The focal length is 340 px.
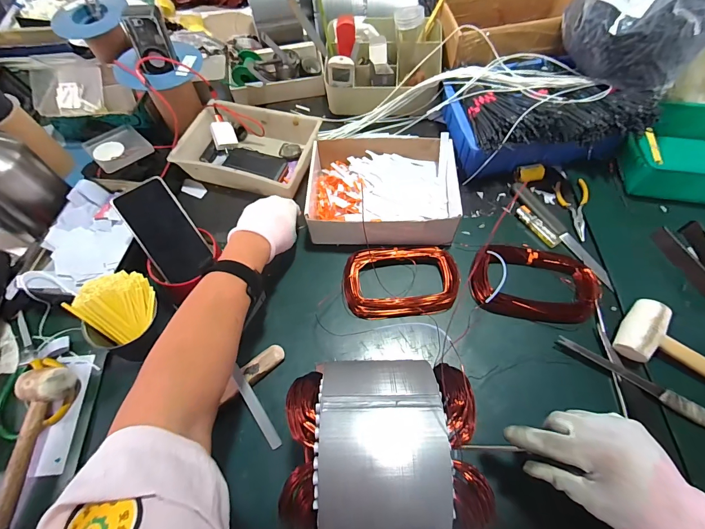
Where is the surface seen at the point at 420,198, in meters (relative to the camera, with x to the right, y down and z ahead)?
(0.119, -0.115, 0.600)

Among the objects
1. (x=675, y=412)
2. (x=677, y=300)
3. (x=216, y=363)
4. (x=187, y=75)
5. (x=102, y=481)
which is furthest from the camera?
(x=187, y=75)

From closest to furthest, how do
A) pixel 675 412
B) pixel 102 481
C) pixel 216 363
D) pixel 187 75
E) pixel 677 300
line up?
pixel 102 481, pixel 216 363, pixel 675 412, pixel 677 300, pixel 187 75

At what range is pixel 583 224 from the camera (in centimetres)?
58.7

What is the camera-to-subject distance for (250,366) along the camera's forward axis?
0.479 meters

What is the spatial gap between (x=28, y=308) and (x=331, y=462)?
584 millimetres

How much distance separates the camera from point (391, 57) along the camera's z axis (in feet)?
2.307

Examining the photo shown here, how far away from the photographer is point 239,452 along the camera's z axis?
44.7 centimetres

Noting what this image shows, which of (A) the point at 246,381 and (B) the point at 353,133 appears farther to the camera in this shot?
(B) the point at 353,133

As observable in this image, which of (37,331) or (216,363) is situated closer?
(216,363)

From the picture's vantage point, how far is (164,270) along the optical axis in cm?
52.1

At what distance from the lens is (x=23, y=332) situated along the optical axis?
20.70 inches

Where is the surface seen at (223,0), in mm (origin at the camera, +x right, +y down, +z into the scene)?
(-364, -745, 971)

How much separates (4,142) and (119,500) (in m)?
0.588

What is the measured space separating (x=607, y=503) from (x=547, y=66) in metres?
0.708

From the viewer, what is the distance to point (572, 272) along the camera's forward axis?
1.788ft

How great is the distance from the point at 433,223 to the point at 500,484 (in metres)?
0.354

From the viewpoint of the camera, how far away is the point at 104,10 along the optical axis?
0.730 metres

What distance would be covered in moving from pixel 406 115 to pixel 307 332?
51.2cm

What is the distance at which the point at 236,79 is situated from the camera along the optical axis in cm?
77.8

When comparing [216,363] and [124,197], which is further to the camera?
[124,197]

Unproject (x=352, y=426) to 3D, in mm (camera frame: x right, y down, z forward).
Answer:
(0, 130, 277)

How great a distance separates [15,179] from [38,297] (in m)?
0.189
